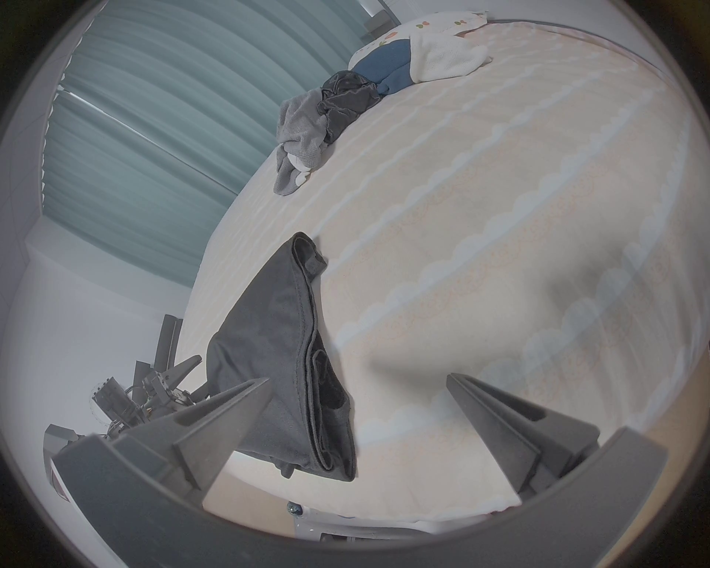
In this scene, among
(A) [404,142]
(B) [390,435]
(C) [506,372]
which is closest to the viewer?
(C) [506,372]

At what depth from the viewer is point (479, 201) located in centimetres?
12.1

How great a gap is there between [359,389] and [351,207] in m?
0.186

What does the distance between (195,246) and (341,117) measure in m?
2.176

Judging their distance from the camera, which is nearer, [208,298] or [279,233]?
[279,233]

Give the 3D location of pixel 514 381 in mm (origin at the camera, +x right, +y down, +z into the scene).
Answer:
(83, 50, 75)

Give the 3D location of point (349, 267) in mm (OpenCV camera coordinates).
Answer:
(-5, -17, 181)

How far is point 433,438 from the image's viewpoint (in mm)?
88

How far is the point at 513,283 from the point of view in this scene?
3.64 inches

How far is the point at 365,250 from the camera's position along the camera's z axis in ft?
0.576

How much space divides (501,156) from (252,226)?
1.762 feet

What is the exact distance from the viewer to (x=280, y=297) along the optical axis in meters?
0.203

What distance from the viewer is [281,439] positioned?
0.454ft

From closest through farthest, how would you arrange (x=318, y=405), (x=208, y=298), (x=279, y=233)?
(x=318, y=405), (x=279, y=233), (x=208, y=298)

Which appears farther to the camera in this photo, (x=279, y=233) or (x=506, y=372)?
(x=279, y=233)

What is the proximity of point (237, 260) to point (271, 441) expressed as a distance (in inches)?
16.97

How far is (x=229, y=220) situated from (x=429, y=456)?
116.1 cm

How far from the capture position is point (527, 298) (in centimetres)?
8.4

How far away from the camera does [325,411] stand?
124 millimetres

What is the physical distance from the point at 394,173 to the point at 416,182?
0.037 m

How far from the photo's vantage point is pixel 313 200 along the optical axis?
284 mm

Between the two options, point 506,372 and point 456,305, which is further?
point 456,305

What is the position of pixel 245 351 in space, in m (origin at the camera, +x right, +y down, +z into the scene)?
(-0.139, 0.084, 0.217)
